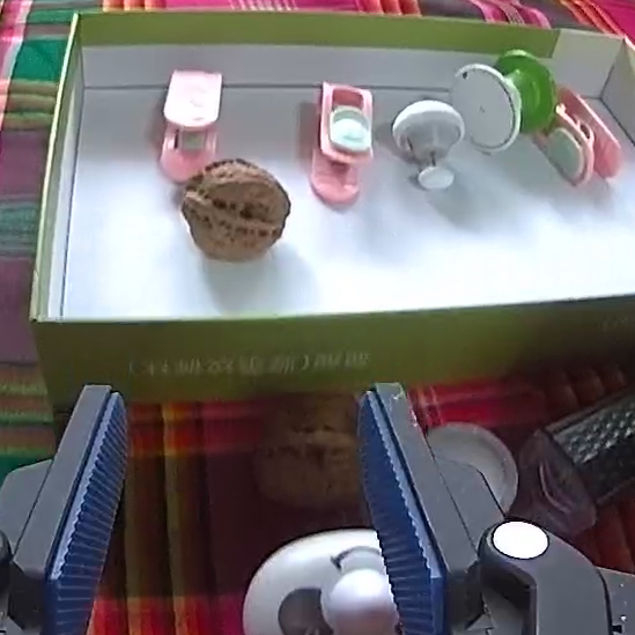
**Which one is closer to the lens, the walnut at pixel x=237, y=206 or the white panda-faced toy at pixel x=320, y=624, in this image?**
The white panda-faced toy.

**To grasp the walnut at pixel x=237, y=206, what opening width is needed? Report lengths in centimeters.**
Around 3.0cm.

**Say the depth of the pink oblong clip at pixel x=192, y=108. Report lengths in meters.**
Around 0.233m.

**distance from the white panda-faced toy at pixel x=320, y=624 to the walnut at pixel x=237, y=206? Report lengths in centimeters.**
Around 11.6cm.

